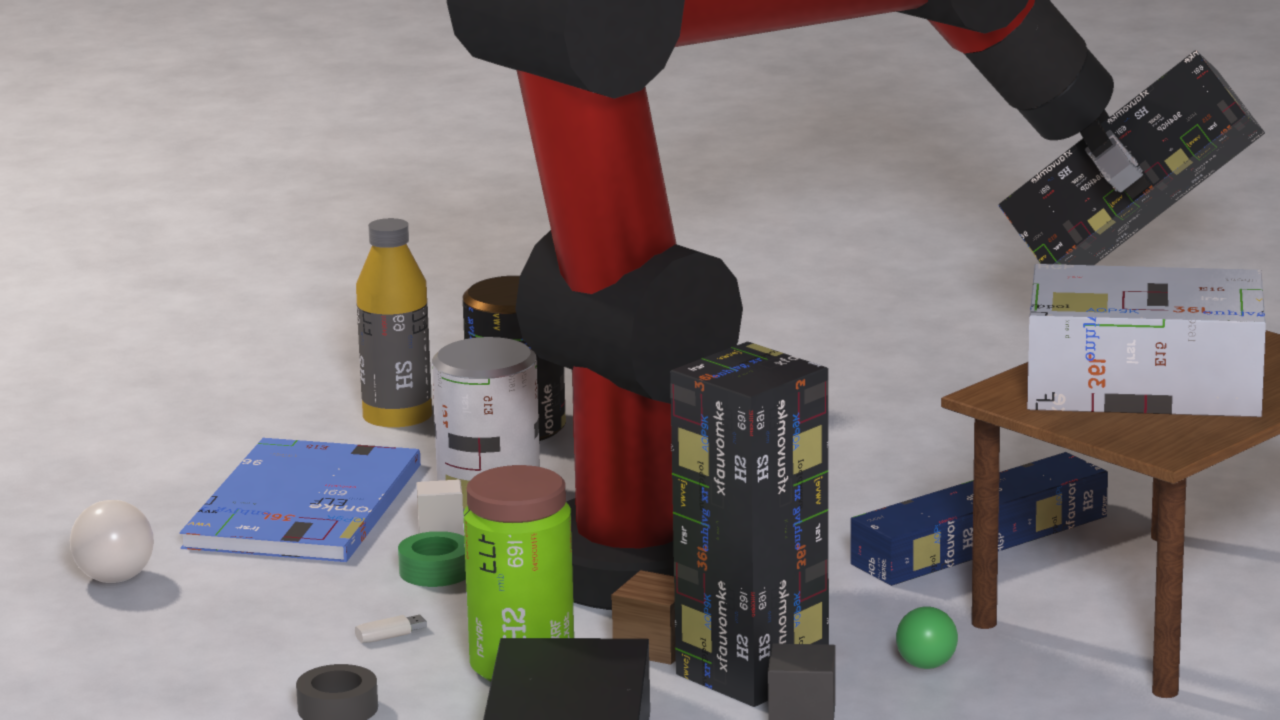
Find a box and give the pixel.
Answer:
[748,514]

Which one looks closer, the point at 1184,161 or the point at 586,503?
the point at 586,503

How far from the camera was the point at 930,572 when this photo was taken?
7.984 ft

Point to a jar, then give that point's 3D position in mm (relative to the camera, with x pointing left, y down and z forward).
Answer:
(516, 560), at (78, 126, 2247)

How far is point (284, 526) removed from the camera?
2501 millimetres

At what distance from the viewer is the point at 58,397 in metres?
2.776

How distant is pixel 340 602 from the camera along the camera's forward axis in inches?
94.92

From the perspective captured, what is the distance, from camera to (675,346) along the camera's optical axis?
2338 mm

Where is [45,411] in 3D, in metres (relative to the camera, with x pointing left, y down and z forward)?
(0.456, 0.040, 2.749)

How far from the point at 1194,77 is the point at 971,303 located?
0.340 meters

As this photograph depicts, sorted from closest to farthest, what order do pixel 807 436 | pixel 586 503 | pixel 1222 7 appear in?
pixel 807 436 → pixel 586 503 → pixel 1222 7

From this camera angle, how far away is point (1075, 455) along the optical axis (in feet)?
8.609

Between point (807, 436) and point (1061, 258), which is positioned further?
point (1061, 258)

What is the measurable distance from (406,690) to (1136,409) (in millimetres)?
497

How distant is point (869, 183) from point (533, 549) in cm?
105.6

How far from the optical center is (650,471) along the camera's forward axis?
238.1 cm

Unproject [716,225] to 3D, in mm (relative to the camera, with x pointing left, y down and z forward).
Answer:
(-67, -117, 3128)

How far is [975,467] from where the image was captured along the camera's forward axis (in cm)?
231.5

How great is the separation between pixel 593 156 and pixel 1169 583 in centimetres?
45.1
